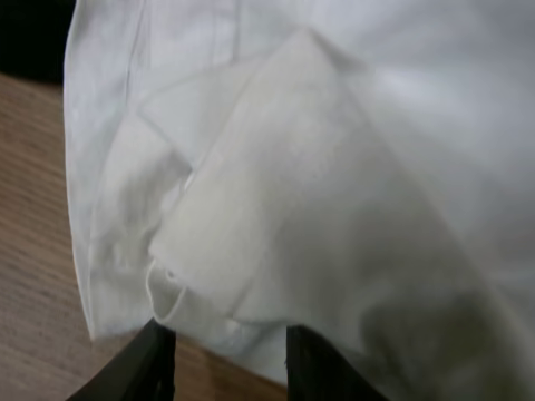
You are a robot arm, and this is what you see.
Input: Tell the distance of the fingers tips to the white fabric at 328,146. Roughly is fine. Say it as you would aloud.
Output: Six centimetres.
